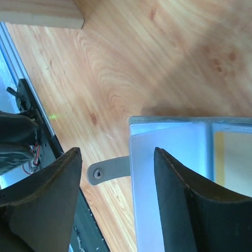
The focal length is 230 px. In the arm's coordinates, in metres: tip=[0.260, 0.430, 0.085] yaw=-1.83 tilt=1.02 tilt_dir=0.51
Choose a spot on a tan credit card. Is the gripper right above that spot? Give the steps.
Tan credit card: at (244, 157)
Going straight down, the gripper lands at: (139, 143)
Offset right in the picture ≈ 0.062 m
Offset up in the picture ≈ -0.003 m
Picture right, in the arm's axes = (cos(yaw), sin(yaw)) = (cos(-1.83), sin(-1.83)) = (-0.256, -0.967)
Picture up, in the arm's axes = (-sin(yaw), cos(yaw)) = (0.967, -0.256)
Move = offset right × picture right + offset up × picture up = 0.062 × (-0.256, -0.967) + (-0.003) × (0.967, -0.256) = (-0.019, -0.059) m
Target = tip + move = (0.260, 0.430) + (-0.019, -0.059) = (0.241, 0.371) m
Distance to move = √((-0.019)² + (-0.059)²) = 0.062 m
Lined up (within 0.02 m)? 0.062 ≥ 0.02, so no
